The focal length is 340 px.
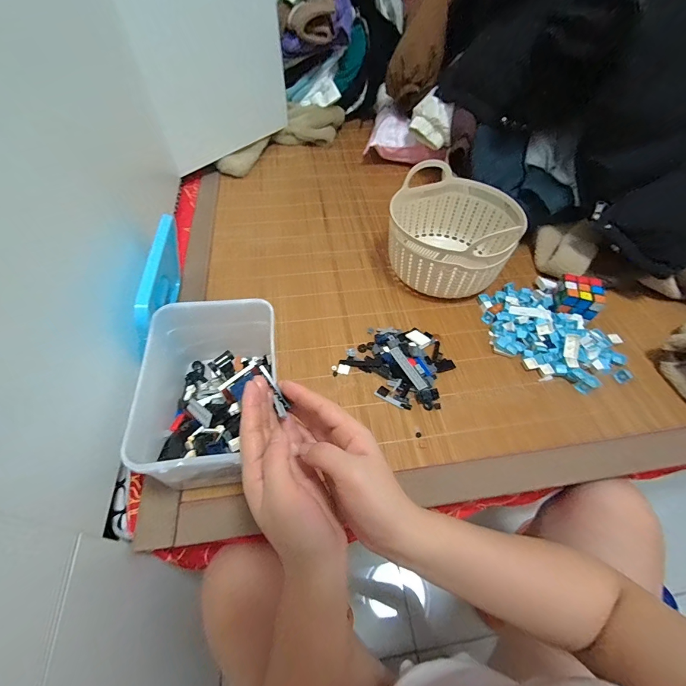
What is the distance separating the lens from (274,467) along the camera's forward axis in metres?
0.253

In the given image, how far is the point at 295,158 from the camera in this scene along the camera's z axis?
0.926 metres

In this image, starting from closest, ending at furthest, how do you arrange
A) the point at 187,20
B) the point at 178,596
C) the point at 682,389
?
the point at 178,596 < the point at 682,389 < the point at 187,20

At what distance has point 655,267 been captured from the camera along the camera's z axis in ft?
1.936

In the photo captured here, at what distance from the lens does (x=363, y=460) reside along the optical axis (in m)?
0.259

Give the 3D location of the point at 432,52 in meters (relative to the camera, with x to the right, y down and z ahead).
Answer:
(0.202, -0.654, 0.770)

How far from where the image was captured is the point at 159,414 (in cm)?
41.8

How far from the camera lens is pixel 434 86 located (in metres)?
0.784

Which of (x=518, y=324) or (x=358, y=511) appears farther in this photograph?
(x=518, y=324)

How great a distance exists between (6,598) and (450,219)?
796 mm

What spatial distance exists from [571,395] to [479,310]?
0.195m

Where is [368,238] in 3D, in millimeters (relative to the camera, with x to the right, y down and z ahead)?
(54, -224, 730)

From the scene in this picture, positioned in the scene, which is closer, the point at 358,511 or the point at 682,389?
the point at 358,511

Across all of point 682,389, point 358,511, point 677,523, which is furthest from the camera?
point 677,523

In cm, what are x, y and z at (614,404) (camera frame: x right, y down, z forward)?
(40.7, 9.2, 51.2)

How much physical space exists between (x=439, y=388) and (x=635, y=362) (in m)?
0.330

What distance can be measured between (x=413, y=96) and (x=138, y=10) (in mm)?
571

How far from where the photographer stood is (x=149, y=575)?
38.9cm

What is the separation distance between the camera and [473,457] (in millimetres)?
452

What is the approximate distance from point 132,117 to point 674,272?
102.3 cm

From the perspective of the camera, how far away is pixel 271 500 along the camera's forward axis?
0.244m

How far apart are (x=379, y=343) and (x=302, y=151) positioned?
2.236ft
